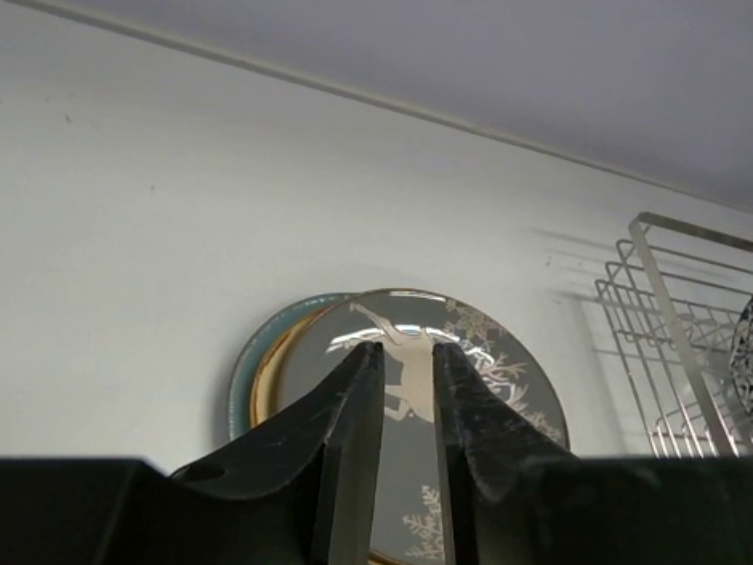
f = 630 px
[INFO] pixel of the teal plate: column 244, row 383
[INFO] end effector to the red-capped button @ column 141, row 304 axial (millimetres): no red-capped button in view
